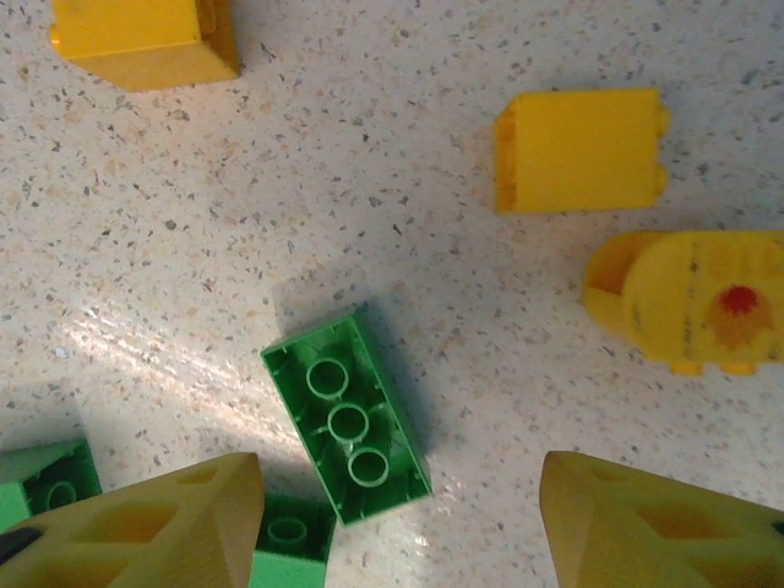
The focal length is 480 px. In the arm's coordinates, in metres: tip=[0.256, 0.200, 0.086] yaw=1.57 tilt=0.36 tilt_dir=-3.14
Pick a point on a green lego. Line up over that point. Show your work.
Green lego: pixel (347, 418)
Spot straight below the gripper: (400, 378)
Offset right in the picture ≈ -0.018 m
Offset up in the picture ≈ -0.011 m
Picture right, in the arm's axes = (cos(yaw), sin(yaw)) = (cos(1.57), sin(1.57)) = (0.001, 1.000)
Picture up, in the arm's axes = (-sin(yaw), cos(yaw)) = (-1.000, 0.001)
Move = offset right × picture right + offset up × picture up = -0.018 × (0.001, 1.000) + (-0.011) × (-1.000, 0.001) = (0.011, -0.018) m
New position = tip + move = (0.256, 0.200) + (0.011, -0.018) = (0.267, 0.182) m
Distance to move = √(0.011² + (-0.018)²) = 0.021 m
Lined up before moving (within 0.02 m)? 0.021 ≥ 0.02, so no
